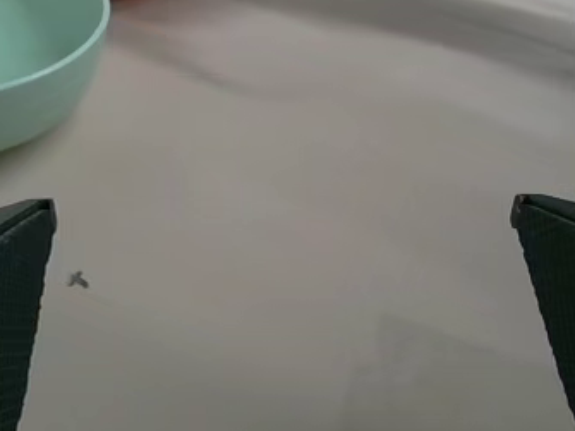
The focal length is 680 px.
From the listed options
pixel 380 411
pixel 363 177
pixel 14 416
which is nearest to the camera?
pixel 14 416

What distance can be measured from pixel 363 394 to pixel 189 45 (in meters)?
0.226

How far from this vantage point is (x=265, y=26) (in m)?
0.401

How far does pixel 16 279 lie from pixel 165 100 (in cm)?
26.5

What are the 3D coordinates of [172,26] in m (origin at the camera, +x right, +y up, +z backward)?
(-0.068, 0.112, -0.389)

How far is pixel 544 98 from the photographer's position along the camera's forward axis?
38.0 cm

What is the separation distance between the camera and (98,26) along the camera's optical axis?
0.311 m

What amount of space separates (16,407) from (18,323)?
10 mm

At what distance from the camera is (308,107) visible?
1.150ft

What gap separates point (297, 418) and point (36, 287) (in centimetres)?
15.5

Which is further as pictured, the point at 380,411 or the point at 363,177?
the point at 363,177

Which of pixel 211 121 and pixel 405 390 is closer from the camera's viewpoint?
pixel 405 390

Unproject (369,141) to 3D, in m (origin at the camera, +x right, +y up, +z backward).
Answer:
(0.040, 0.037, -0.336)

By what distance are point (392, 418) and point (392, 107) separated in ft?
0.583

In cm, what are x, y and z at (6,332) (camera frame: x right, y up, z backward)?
(-3.4, -1.4, -7.9)

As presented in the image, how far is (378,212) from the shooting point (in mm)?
301

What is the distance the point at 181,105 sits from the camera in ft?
1.104

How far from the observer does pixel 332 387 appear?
0.785 ft

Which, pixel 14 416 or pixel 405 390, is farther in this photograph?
pixel 405 390

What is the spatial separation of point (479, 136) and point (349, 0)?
0.143 meters

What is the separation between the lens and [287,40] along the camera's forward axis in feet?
1.290

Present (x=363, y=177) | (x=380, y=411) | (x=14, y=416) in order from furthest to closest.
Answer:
(x=363, y=177)
(x=380, y=411)
(x=14, y=416)

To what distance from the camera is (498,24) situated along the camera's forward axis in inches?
17.18
